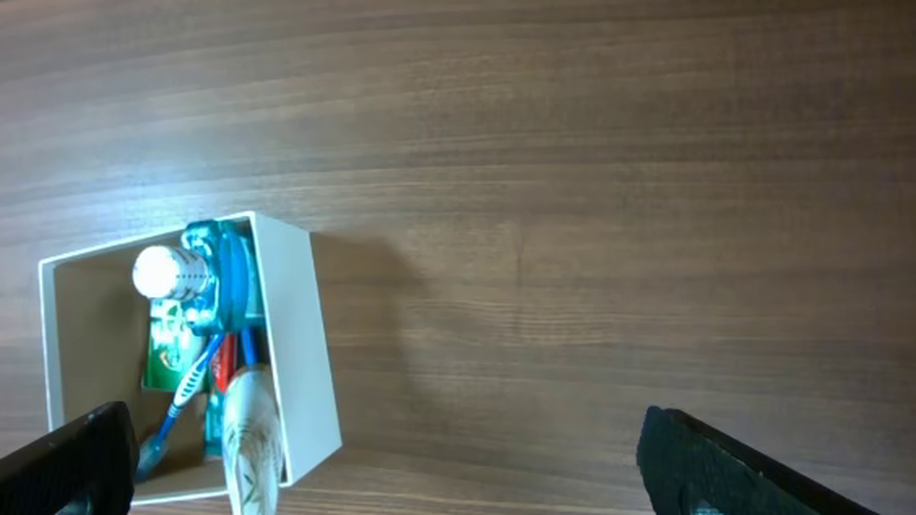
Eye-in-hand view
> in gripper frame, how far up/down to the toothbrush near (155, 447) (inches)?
11.1 in down.
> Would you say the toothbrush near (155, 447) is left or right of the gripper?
Left.
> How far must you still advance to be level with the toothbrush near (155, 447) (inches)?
10.4 in.
